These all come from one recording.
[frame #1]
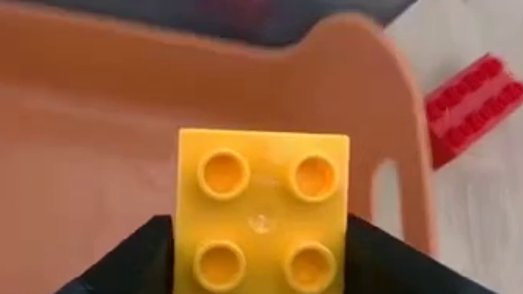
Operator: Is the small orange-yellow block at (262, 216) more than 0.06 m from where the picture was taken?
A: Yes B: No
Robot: A
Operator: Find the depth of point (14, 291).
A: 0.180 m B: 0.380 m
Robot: A
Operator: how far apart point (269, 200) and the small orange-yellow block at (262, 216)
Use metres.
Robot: 0.003 m
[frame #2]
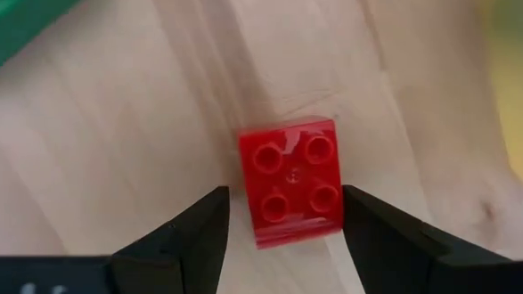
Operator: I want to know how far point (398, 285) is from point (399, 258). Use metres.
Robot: 0.007 m
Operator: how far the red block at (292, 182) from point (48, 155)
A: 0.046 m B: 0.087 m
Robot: B
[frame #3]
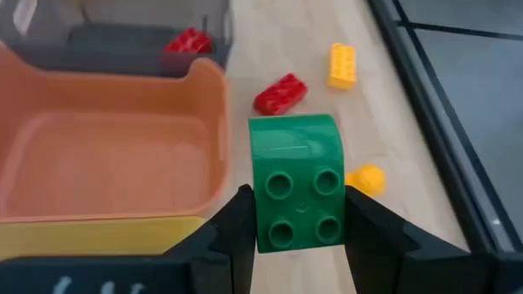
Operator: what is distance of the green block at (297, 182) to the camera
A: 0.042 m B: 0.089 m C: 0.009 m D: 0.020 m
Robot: B
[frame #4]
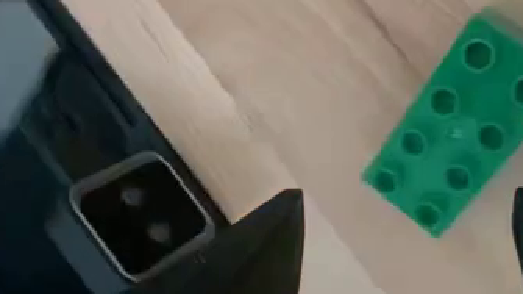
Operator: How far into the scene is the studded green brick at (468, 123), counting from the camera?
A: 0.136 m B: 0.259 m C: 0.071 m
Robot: A
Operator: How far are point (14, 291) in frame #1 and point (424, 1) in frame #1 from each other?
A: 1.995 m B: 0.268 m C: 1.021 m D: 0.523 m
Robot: B
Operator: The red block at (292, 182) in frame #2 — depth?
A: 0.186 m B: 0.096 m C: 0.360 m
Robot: B
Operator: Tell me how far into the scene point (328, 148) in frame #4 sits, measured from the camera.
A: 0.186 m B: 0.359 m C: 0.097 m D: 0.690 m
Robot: A
